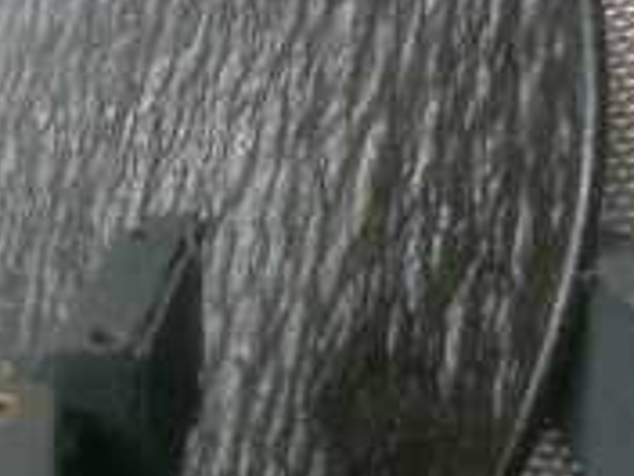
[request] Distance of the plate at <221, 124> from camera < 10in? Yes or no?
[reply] Yes
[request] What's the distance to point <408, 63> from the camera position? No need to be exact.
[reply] About 5in
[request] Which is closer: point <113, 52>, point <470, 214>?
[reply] Point <470, 214>
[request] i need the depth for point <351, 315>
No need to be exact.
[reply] About 4in
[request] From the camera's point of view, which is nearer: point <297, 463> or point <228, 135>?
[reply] Point <297, 463>
